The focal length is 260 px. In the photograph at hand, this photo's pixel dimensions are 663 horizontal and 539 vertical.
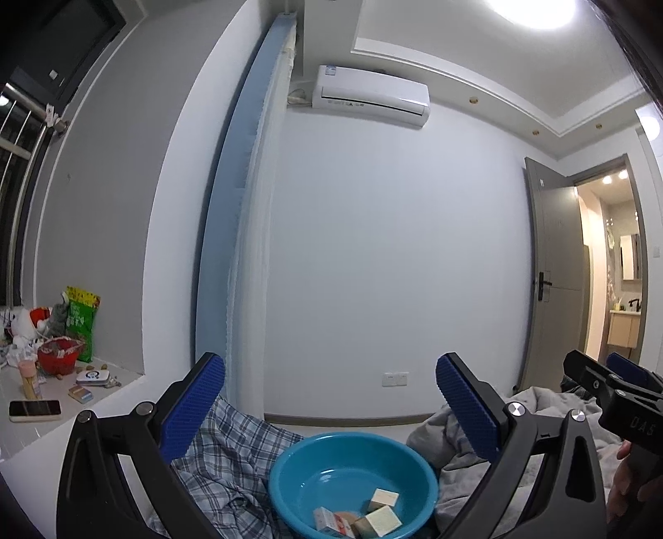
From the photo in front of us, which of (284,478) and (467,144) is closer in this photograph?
(284,478)

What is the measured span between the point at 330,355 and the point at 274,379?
38.1cm

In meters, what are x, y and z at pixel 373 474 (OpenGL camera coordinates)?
(0.108, -0.489, -0.497)

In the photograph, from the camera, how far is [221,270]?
0.835 metres

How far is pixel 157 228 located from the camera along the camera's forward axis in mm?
573

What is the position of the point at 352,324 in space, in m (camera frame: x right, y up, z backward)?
(0.129, -0.265, -1.485)

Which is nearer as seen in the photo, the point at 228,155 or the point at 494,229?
the point at 228,155

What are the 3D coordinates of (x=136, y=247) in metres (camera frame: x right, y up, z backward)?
(-0.509, 0.084, -0.524)

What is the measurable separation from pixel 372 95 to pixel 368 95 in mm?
28

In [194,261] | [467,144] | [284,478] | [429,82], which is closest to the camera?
[284,478]

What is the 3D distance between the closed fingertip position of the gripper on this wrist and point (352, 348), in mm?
1411

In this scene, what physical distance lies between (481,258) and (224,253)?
1.603 meters

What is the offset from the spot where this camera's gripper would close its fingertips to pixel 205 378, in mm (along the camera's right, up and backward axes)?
(-50, -5, 42)

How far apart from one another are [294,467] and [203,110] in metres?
1.098

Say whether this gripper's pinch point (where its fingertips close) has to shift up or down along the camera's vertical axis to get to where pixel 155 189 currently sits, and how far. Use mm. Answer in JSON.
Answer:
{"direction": "up", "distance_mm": 275}

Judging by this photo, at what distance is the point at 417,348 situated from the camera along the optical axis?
151.7 centimetres

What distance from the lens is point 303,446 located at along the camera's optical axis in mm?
498

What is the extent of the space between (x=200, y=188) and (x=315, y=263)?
807mm

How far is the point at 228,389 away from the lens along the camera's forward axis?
83.5 centimetres

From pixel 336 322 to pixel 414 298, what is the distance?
20.04 inches

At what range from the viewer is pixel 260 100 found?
863mm

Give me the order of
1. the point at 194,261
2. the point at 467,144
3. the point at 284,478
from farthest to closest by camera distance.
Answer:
the point at 467,144 > the point at 194,261 > the point at 284,478

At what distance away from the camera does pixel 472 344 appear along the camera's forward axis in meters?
1.551

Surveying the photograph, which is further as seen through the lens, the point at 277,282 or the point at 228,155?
the point at 277,282

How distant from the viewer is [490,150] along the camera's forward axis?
1.589m

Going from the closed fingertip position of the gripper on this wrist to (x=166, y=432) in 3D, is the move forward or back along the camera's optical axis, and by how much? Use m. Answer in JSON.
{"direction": "back", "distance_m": 0.073}

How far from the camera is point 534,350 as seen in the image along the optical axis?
1.472 metres
